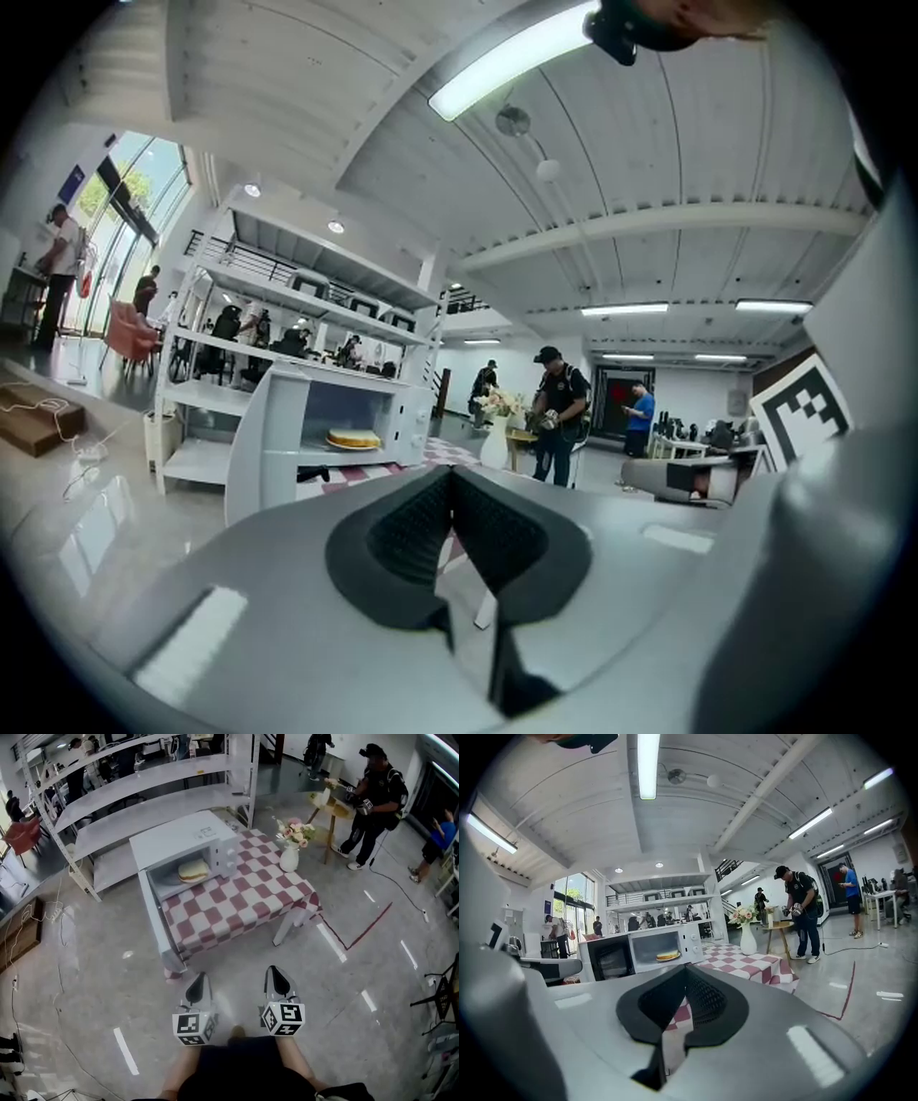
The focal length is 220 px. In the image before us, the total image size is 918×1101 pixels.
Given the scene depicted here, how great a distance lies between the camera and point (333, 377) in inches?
18.37

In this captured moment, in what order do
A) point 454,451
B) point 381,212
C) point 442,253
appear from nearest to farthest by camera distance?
point 454,451 < point 381,212 < point 442,253

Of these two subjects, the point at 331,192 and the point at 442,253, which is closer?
the point at 331,192

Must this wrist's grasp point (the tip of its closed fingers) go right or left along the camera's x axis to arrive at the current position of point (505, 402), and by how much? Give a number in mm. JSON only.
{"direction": "right", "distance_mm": 168}

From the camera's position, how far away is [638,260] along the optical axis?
2022 mm

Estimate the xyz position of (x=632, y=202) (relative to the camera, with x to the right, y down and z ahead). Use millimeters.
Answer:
(1627, -1441, 1375)

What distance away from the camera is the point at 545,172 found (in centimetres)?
114.3

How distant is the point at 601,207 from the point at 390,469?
2.566 m

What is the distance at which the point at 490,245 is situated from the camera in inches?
102.66

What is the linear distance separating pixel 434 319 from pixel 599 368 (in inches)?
203.51

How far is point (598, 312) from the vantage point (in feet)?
8.802

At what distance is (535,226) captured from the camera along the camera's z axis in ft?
6.847

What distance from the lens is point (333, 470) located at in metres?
0.467

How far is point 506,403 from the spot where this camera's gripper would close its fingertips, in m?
0.658

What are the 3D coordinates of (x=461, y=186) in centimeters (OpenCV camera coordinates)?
(5.5, -168.5, 177.7)

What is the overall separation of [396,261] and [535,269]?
121.35 inches

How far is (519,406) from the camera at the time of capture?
0.727 meters

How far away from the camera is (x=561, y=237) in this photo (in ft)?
6.417

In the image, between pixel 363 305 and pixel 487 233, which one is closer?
pixel 363 305

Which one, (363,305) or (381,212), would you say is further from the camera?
(381,212)

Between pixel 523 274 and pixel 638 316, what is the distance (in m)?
2.367

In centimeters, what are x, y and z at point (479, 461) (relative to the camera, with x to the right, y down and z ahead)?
(9.7, 40.8, 82.0)

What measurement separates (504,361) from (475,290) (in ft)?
8.733

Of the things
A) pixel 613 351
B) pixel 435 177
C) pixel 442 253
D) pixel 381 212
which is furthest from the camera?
pixel 613 351

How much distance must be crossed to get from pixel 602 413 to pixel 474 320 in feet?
13.867

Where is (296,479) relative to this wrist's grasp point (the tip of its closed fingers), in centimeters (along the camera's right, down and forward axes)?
(-12.9, 3.8, 2.0)

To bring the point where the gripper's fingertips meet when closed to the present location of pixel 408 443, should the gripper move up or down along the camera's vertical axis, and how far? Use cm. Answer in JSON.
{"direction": "down", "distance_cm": 19.1}
